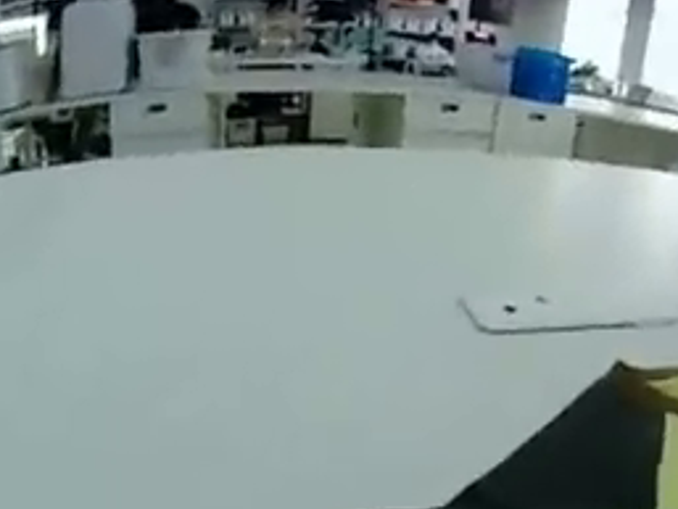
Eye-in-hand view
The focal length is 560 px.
Q1. The point at (259, 1) — depth, in cm? Just the number.
A1. 579.9

Q2. The flat pale template at (623, 309): more than 17 cm from the lens or not?
A2. yep

Q3. How far does the white counter at (43, 381) lie from the point of view of this shot, in cm? Just the number.
A3. 30.8

Q4. farther from camera: the point at (270, 307) or the point at (120, 225)?
A4. point at (120, 225)

Q5. the point at (568, 304) further than 20 cm from cam
A5. yep

